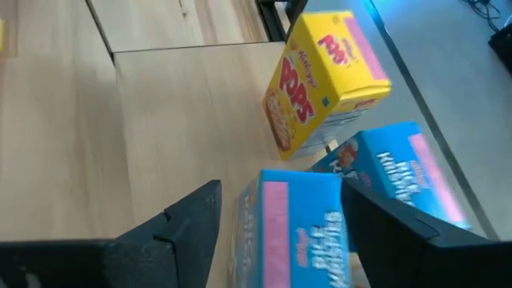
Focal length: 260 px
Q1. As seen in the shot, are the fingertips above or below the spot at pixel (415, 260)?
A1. above

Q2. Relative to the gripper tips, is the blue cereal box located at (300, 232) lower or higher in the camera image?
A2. lower

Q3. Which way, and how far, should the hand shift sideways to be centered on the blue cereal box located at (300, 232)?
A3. right by 0.8 cm

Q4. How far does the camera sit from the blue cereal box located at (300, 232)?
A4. 12.1 cm

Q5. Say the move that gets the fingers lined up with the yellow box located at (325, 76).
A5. right by 3.1 cm, up by 3.8 cm

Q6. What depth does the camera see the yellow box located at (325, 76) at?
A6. 16.9 cm

